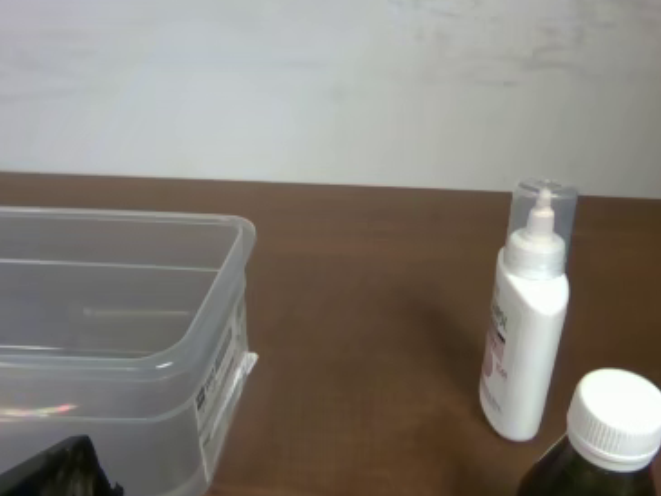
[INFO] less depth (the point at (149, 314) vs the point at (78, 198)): The point at (149, 314)
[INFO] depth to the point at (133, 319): 38 centimetres
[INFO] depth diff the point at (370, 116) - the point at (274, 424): 26 centimetres
